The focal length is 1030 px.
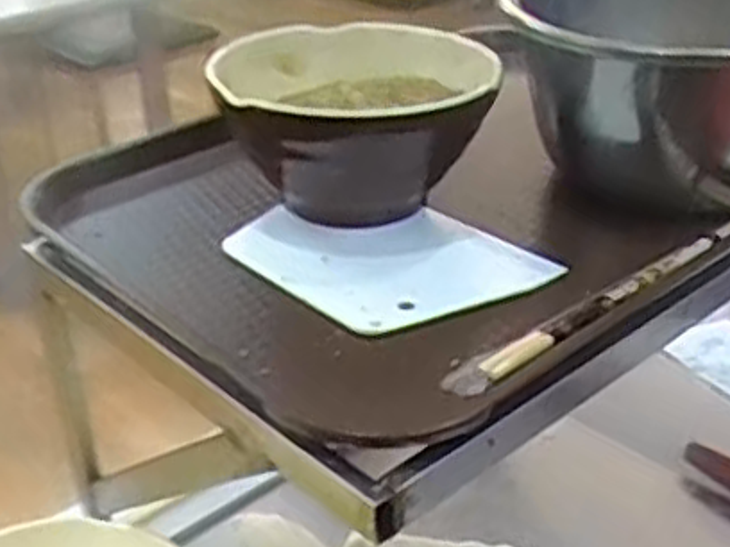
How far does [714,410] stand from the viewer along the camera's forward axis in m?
0.775

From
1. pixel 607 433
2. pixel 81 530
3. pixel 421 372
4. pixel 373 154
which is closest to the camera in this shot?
pixel 421 372

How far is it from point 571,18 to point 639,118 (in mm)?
110

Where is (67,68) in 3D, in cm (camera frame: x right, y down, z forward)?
(-72.9, -50.2, 249.4)

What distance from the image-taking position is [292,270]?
0.481 m

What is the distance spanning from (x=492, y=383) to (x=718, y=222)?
0.178 meters

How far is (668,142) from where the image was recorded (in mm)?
498

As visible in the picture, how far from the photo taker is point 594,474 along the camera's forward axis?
2.397 feet

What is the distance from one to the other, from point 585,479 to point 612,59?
0.358m

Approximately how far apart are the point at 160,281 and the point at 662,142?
26.1 cm

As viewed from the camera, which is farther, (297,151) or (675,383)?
(675,383)

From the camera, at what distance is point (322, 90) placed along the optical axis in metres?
0.550

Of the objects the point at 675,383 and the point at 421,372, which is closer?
the point at 421,372

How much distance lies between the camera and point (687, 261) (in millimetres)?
471

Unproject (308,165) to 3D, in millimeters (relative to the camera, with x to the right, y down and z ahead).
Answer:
(-27, -52, 498)

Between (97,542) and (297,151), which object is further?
(97,542)

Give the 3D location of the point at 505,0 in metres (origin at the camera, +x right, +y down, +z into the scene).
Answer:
(0.073, -0.141, 0.536)

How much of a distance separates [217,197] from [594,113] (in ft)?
0.628

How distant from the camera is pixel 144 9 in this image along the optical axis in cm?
239.7

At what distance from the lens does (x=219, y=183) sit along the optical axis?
20.48 inches

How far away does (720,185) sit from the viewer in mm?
509

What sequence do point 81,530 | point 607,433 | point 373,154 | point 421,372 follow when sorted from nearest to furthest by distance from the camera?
1. point 421,372
2. point 373,154
3. point 81,530
4. point 607,433
